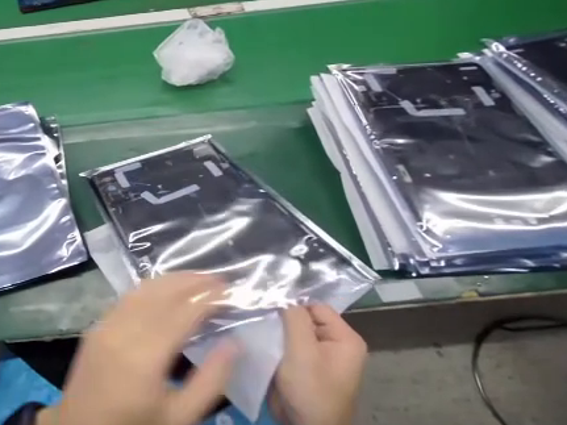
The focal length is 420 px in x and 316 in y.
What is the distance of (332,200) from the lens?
0.560 meters

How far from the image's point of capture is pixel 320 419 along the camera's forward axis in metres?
0.350

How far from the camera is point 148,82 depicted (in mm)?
624

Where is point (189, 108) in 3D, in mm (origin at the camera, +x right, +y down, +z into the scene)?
(-128, -202, 607)

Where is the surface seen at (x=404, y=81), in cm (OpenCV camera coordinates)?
(13.8, -20.4, 54.9)

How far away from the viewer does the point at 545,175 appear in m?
0.535

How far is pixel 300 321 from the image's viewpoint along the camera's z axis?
1.257 ft

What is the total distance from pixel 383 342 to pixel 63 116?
3.307ft

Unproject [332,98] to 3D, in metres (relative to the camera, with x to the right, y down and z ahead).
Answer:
(0.058, -0.174, 0.520)

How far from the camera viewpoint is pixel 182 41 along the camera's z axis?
0.520 m

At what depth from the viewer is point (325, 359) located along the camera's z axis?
37.2 cm

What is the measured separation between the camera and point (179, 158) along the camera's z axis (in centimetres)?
51.8

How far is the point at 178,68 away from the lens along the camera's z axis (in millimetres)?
557

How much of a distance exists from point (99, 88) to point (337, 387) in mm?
562
